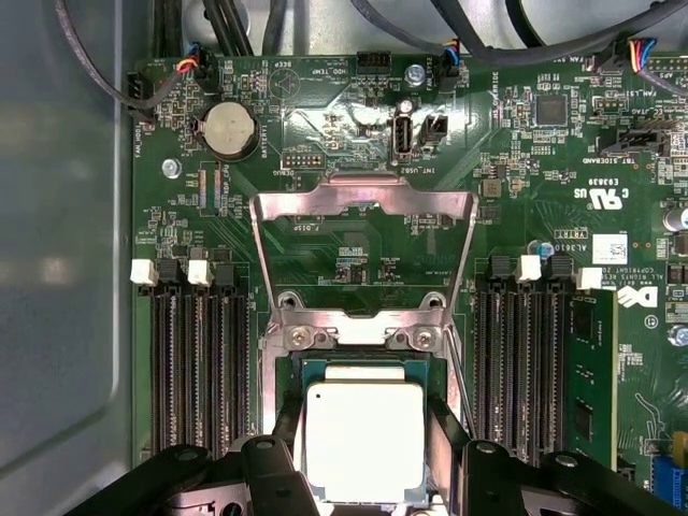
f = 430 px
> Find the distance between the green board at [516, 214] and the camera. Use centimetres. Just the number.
16.4
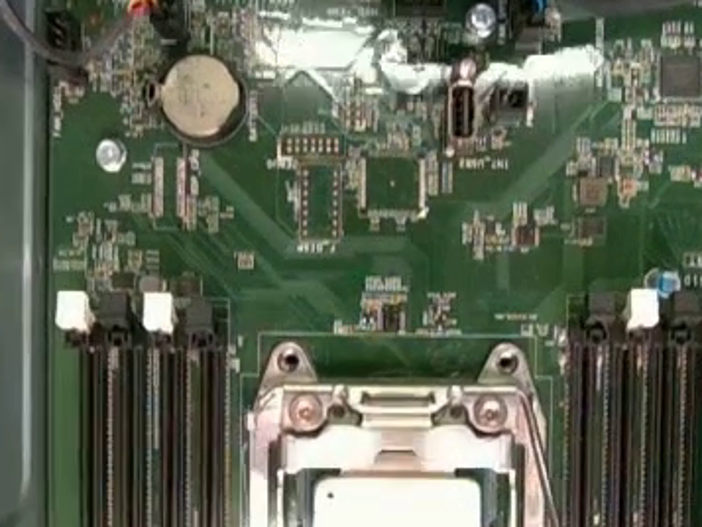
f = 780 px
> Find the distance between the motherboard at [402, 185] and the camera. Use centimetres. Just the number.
20.6
